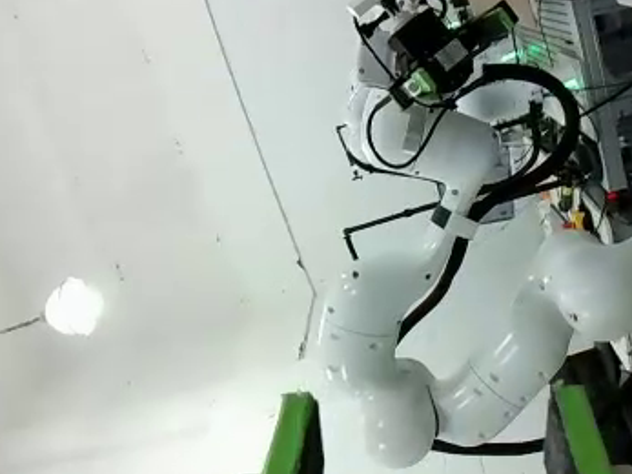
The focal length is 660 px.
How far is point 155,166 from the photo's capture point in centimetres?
496.5

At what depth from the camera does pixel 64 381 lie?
5.061m

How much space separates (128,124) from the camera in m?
4.857

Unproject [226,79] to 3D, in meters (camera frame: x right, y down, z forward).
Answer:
(-0.666, -1.140, 4.707)

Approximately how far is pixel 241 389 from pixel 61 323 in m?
1.908

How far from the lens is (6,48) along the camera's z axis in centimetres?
464.1

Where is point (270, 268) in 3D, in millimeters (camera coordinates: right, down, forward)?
(-363, 250, 5216)

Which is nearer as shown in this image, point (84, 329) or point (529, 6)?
point (529, 6)

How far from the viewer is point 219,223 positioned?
5115 millimetres

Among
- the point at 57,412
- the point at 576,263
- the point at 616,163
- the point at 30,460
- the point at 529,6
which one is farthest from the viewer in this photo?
the point at 57,412

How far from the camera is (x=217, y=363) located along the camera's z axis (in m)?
4.847

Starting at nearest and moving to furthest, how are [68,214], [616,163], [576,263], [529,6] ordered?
[576,263] → [529,6] → [616,163] → [68,214]

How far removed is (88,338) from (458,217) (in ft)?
17.372

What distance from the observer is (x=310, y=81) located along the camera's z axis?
15.444 ft

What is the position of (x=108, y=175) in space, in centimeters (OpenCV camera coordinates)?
(-163.4, -47.4, 500.5)

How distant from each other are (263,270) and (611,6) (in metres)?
3.901

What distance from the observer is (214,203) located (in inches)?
198.98

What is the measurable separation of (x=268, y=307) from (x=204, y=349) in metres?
0.641

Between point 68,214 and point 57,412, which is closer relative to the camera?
point 57,412

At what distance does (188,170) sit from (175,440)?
200.8 cm

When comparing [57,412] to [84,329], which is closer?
[57,412]

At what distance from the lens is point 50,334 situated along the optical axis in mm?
5583

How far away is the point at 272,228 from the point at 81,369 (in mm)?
2009
